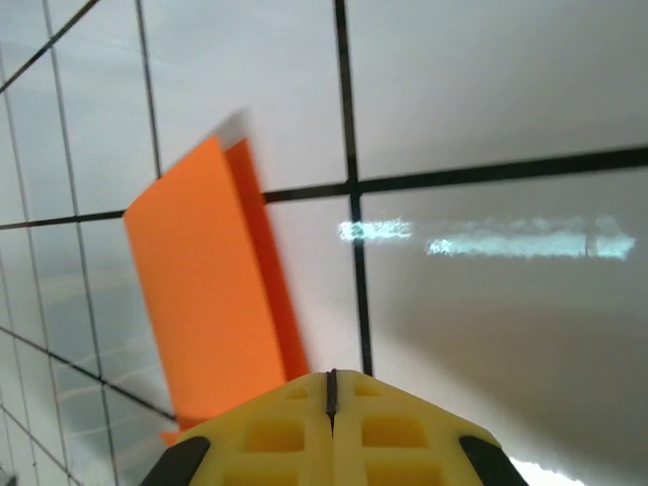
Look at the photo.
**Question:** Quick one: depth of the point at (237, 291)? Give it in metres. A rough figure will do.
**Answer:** 0.14 metres

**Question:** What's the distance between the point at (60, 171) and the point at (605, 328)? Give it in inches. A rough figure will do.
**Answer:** 11 inches

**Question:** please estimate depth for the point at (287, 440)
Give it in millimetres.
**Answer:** 71 millimetres

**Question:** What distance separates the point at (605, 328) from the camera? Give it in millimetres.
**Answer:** 76 millimetres

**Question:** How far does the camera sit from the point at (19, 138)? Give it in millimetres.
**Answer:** 282 millimetres

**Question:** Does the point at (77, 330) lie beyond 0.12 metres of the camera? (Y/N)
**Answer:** Y

